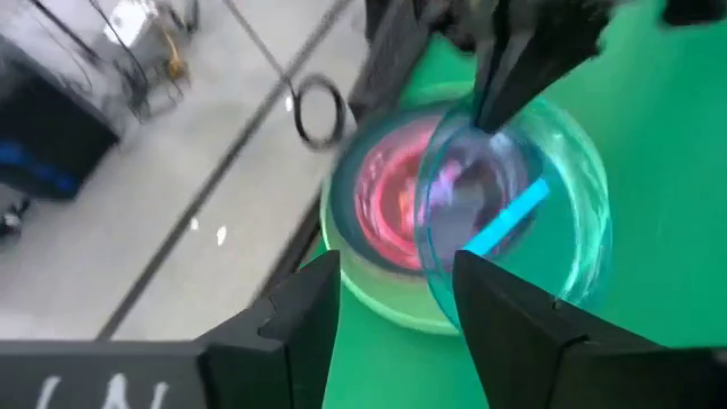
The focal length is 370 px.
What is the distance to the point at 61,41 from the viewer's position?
8.451 ft

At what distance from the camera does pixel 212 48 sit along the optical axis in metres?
2.240

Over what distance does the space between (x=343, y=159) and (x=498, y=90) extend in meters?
0.189

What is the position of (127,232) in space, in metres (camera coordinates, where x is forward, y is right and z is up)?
(1.703, -1.113, -0.113)

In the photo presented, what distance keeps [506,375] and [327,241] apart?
27.2 cm

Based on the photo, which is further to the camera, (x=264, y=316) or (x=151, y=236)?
(x=151, y=236)

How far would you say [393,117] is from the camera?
38.3cm

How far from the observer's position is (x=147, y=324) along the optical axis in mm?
1439

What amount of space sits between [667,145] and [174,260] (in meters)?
1.652

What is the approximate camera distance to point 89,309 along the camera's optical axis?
155.4cm

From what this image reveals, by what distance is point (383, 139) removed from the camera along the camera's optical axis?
14.91 inches

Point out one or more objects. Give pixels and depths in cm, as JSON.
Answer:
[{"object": "pink plate", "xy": [391, 194], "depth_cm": 35.9}]

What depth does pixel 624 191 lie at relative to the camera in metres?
0.337

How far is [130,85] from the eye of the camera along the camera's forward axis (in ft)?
7.123

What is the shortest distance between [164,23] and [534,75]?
2.886m

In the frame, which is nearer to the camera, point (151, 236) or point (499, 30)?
point (499, 30)

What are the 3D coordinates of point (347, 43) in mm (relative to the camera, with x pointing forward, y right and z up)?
(1917, -101, 859)

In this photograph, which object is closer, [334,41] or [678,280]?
[678,280]
